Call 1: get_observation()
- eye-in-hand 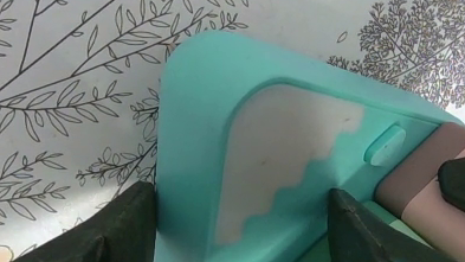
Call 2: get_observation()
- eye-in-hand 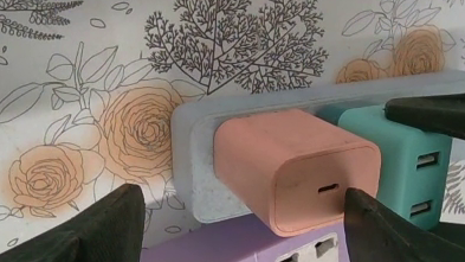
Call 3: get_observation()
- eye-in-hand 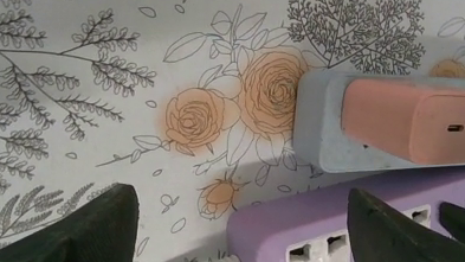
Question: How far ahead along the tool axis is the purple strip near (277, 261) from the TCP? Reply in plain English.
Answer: In the pointing direction, the distance still to close between the jaws and the purple strip near (277, 261) is 0.2 inches.

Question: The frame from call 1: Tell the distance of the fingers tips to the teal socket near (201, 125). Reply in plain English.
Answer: From the end effector fingertips to the teal socket near (201, 125) it is 1.8 inches.

